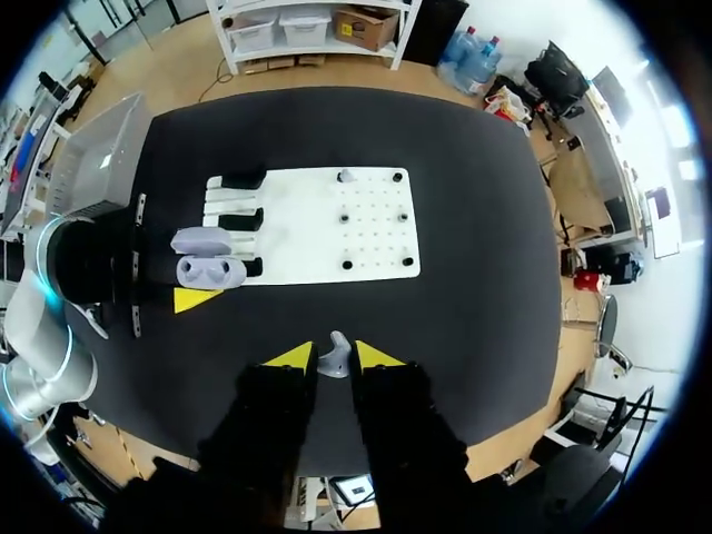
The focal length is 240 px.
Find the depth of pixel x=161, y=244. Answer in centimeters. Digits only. 28.5
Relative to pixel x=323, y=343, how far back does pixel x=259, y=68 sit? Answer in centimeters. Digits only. 85.5
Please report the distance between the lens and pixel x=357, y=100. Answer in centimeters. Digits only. 34.1
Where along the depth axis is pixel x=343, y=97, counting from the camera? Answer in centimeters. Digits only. 34.0
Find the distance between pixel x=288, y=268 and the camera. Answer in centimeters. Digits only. 29.2
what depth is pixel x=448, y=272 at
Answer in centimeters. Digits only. 31.7
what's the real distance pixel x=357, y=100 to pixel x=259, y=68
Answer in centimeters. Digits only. 144.6
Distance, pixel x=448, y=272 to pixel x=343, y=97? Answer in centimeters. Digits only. 33.8
